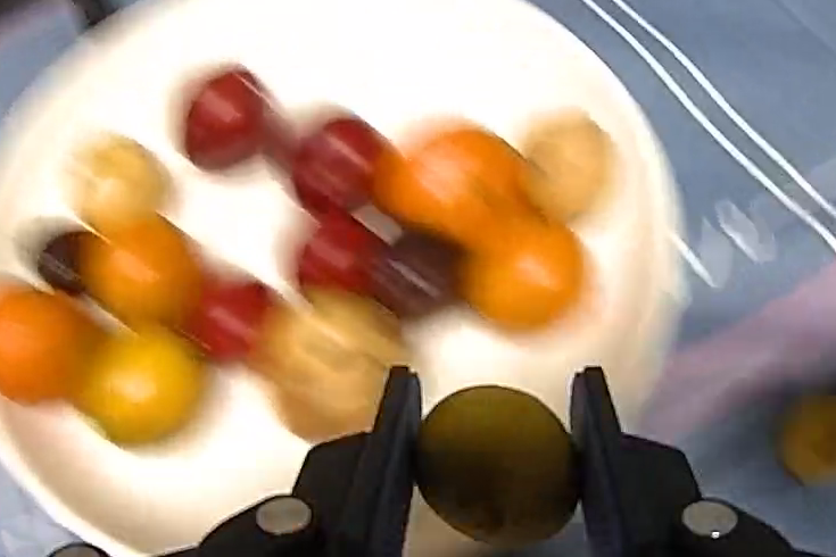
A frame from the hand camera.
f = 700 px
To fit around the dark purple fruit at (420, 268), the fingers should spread 25 mm.
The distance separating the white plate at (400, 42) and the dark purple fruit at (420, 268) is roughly 126 mm.
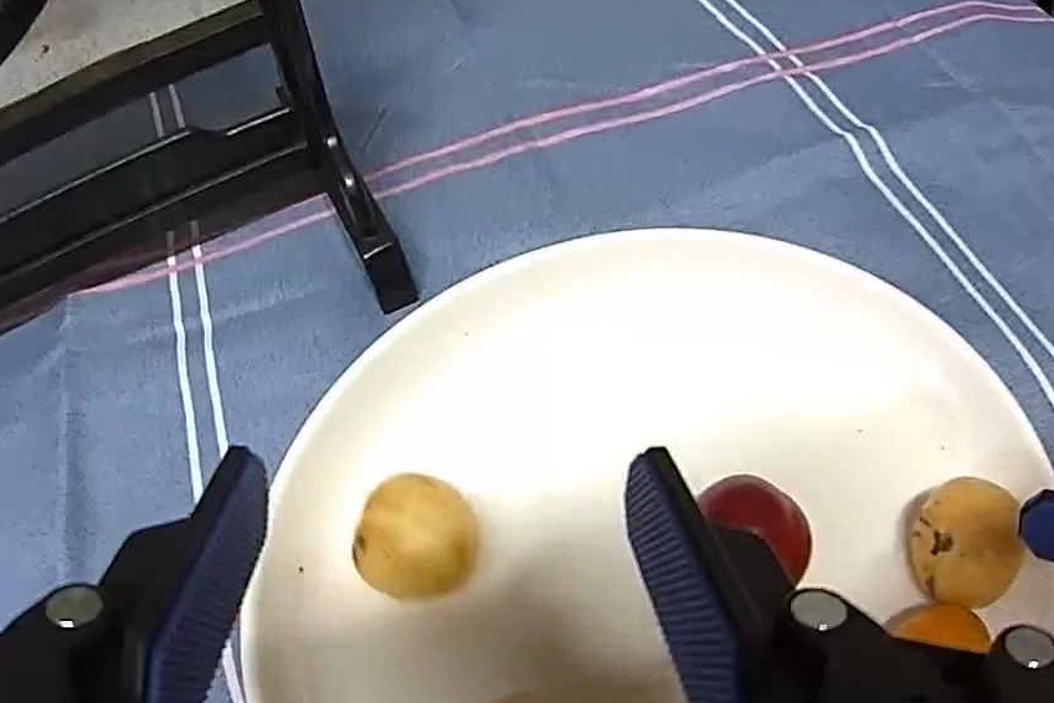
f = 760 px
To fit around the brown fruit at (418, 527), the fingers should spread 36 mm.
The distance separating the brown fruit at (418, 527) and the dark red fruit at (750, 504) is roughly 94 mm.
